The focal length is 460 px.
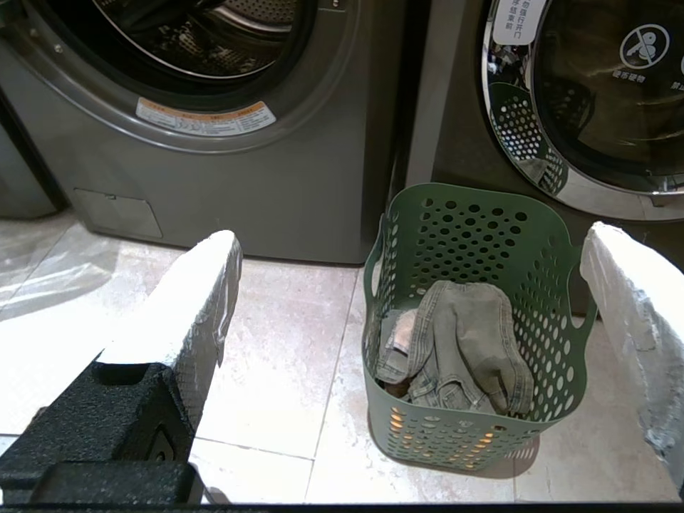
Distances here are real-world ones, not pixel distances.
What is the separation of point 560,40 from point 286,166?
0.476m

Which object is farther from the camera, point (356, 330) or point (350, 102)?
point (356, 330)

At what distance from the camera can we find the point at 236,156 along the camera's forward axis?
0.833 m

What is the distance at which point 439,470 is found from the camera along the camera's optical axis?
767mm

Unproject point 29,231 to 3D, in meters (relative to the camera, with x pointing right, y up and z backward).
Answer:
(-0.711, 0.056, -1.110)

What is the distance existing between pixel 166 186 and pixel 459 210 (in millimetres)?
557

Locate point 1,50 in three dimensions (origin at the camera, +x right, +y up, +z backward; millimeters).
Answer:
(-527, 320, -759)

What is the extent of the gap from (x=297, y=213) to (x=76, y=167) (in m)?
0.432

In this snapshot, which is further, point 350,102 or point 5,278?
point 5,278

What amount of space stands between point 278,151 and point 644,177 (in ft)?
1.954

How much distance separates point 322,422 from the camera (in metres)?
0.822

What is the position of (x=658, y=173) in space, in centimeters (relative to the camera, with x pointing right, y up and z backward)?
(48.7, 12.8, -67.3)

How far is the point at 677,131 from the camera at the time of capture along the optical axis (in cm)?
62.3

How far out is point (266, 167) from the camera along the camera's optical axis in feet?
2.772

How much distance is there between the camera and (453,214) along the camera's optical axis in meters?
0.798

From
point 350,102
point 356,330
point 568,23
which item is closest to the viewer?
point 568,23

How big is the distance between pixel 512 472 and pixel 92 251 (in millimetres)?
978

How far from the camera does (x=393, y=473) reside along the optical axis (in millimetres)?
766

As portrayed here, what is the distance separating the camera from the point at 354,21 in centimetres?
64.5

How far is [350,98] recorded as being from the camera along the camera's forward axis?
724 mm

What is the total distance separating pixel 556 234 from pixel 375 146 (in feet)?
1.097

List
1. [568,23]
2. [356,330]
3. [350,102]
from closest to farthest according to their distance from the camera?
1. [568,23]
2. [350,102]
3. [356,330]
